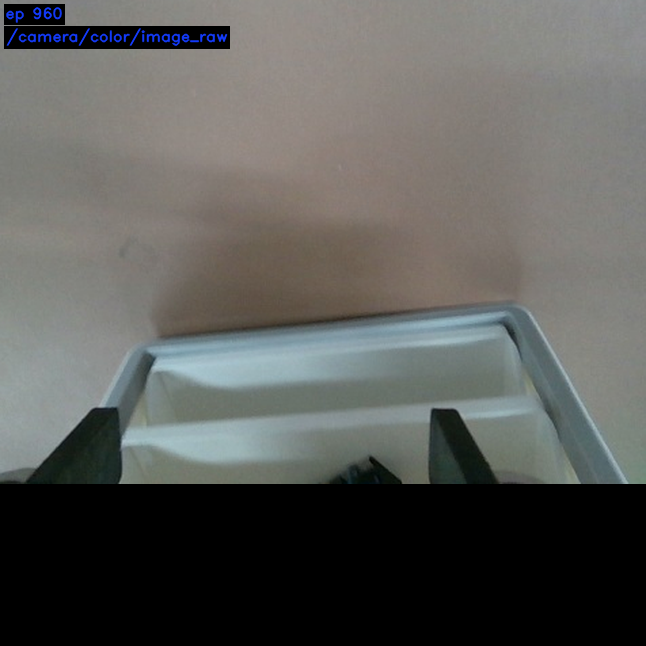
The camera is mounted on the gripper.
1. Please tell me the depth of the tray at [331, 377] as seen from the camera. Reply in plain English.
It's 37.6 centimetres away.
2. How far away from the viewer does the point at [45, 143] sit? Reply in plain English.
I'd say 32.4 centimetres.
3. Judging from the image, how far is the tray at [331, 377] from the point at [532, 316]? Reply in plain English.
About 14.3 centimetres apart.
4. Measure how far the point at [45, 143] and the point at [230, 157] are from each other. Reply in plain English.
About 11.7 centimetres apart.
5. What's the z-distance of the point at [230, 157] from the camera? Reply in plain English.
Roughly 32.4 centimetres.
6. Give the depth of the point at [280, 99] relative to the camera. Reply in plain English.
About 30.5 centimetres from the camera.
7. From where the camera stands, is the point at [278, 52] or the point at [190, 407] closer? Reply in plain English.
The point at [278, 52] is nearer the lens.
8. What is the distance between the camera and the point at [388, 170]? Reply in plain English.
It's about 32.3 centimetres away.
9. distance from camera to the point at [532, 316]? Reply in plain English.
35.1 centimetres, roughly.
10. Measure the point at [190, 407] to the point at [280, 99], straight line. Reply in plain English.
Around 23.4 centimetres, point to point.
